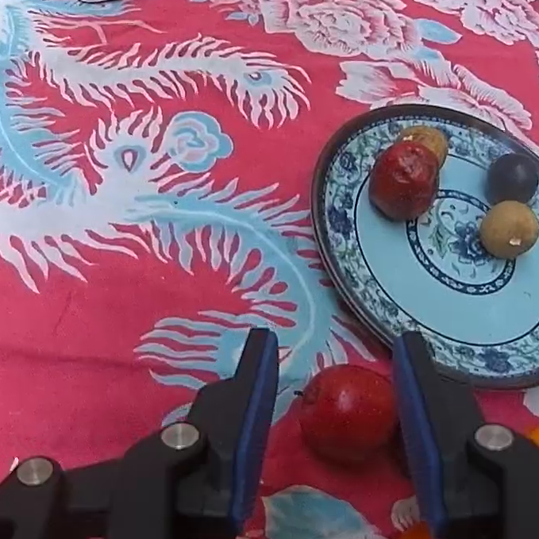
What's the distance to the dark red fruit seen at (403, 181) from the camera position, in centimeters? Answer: Maybe 19 centimeters.
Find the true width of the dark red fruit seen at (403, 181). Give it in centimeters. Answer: 3 centimeters, roughly.
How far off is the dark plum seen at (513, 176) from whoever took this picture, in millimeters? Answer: The camera is 222 millimeters from the dark plum seen at (513, 176).
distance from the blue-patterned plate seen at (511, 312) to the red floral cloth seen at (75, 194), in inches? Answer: Straight line: 8 inches.
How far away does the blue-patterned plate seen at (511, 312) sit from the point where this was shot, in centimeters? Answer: It's 20 centimeters away.
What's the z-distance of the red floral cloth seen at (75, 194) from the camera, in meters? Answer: Close to 0.18 meters.
